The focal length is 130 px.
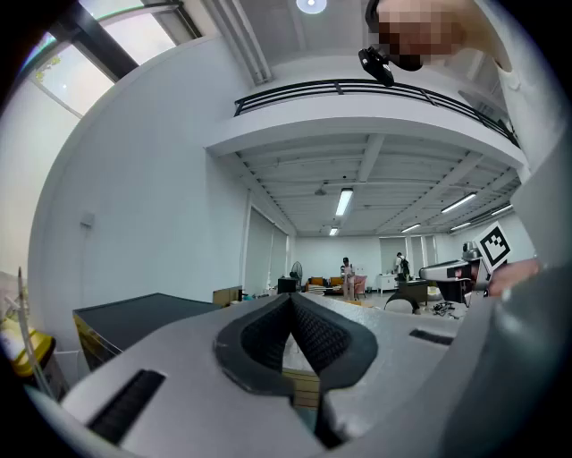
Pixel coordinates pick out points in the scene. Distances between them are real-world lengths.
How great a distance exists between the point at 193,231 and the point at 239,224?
0.919 meters

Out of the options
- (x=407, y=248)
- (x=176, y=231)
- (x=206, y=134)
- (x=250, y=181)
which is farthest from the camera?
(x=407, y=248)

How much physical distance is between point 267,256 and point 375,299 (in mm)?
4324

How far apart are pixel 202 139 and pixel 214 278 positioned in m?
1.713

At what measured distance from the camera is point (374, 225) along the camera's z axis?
5.012m

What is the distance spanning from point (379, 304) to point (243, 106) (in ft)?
20.171

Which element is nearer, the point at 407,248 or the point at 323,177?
the point at 323,177

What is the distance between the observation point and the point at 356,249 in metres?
5.541

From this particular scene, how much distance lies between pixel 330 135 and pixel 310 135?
45.0 cm

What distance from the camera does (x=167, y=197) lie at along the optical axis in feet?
3.161

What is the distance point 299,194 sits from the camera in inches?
118.24

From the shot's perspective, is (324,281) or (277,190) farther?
(324,281)

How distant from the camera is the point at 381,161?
1.739m

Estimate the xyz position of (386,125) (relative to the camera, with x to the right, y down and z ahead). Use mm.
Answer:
(962, -974, 945)

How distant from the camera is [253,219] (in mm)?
3008

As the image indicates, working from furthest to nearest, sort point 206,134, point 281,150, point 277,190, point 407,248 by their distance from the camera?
point 407,248
point 277,190
point 281,150
point 206,134

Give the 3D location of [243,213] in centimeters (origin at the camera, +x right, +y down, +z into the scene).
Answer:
(-75.1, -22.4, 227.2)

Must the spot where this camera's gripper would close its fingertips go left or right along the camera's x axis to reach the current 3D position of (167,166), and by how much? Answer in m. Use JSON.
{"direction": "left", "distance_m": 1.093}

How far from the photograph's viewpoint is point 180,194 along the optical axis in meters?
1.105

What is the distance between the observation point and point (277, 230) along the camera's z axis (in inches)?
186.03

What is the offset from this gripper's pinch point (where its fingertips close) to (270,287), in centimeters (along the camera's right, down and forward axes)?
(-51.8, 183.8, 382.0)

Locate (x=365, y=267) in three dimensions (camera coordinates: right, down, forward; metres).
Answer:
(3.401, 1.778, 5.277)

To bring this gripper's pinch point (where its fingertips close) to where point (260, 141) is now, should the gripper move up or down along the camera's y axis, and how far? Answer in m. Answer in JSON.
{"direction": "up", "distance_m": 0.990}

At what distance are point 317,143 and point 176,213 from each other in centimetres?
185.3

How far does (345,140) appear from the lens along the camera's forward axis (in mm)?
1528

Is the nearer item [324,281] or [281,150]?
[281,150]

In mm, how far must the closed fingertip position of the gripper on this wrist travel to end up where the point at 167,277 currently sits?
1404
